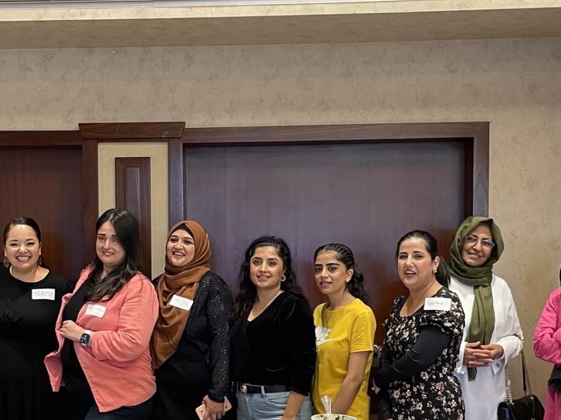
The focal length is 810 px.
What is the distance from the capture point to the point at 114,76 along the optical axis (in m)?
4.14

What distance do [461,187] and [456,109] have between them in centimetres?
41

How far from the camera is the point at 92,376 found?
10.1 ft

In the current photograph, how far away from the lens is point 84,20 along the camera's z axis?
3.70 meters

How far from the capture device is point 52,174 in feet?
14.0

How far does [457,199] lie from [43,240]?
2.20 meters

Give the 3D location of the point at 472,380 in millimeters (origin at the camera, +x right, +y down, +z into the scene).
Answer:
(771, 695, 3331)

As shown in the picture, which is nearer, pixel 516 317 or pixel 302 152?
pixel 516 317

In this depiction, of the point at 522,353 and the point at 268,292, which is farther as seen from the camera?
the point at 522,353

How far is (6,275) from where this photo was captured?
3348mm

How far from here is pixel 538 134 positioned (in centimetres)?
420

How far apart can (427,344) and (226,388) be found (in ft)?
2.66

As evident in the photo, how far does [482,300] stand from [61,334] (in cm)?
170

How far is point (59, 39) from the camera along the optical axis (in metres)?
3.97

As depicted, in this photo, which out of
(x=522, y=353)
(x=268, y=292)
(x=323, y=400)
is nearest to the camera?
(x=323, y=400)

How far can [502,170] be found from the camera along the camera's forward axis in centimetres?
419

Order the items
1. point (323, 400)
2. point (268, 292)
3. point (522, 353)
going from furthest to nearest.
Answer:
point (522, 353) > point (268, 292) > point (323, 400)

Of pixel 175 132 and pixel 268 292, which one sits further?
pixel 175 132

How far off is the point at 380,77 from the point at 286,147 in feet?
1.90

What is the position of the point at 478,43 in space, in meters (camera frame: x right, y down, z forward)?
(0.96, -0.81, 4.22)

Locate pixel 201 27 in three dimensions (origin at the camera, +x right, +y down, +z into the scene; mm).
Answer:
(-377, -849, 3859)

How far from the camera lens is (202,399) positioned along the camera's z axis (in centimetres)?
329

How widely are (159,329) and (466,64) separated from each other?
207 cm
